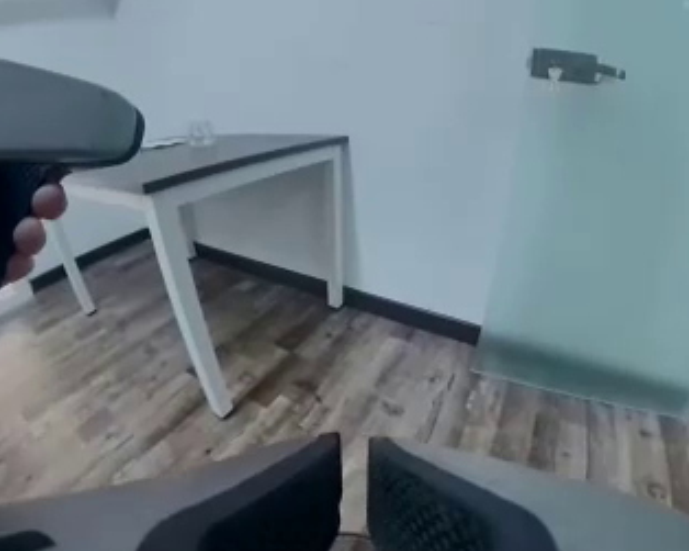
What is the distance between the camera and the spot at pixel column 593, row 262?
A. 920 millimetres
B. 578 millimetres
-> A
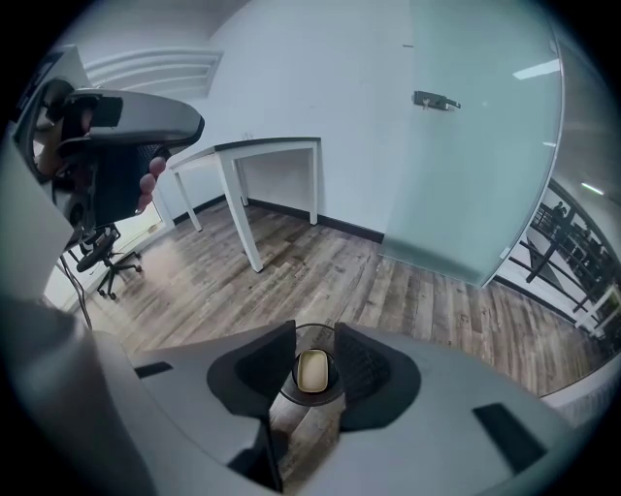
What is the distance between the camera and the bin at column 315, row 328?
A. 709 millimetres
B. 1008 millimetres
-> A
